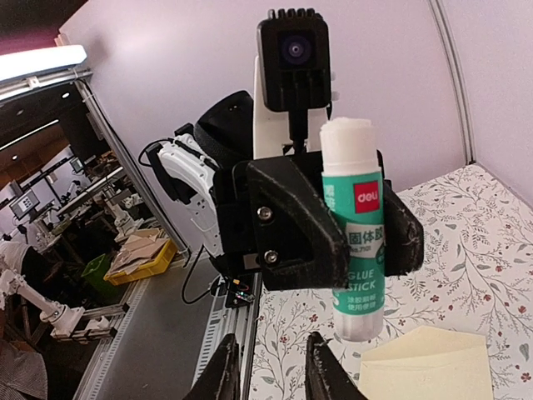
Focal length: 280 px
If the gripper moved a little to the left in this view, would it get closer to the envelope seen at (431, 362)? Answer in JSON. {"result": "no"}
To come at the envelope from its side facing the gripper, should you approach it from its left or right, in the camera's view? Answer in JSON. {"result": "left"}
